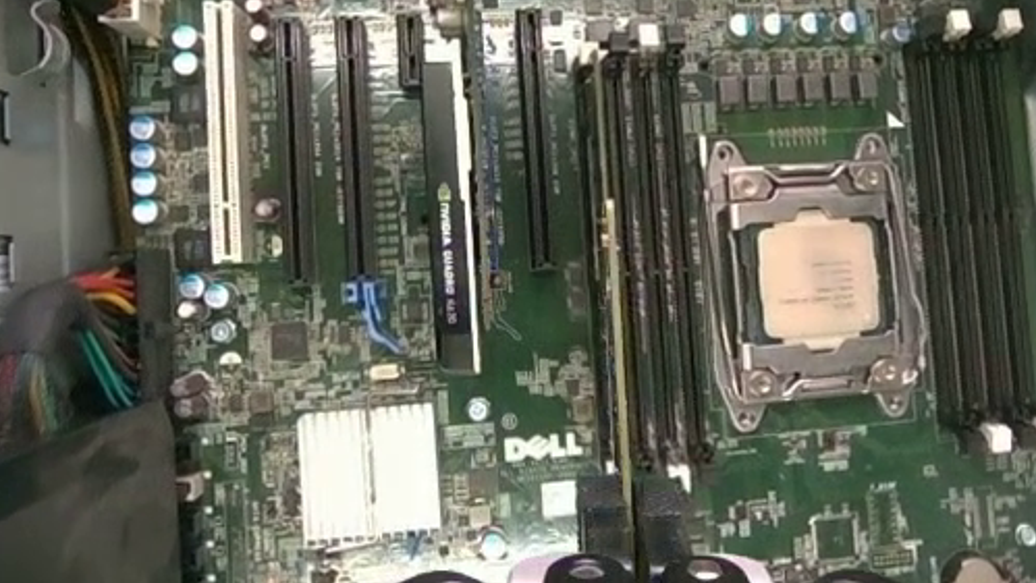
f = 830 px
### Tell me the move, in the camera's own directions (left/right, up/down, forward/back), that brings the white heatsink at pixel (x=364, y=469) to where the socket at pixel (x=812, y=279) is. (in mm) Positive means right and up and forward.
(+152, +60, +24)

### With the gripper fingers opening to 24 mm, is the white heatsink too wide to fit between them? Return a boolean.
True

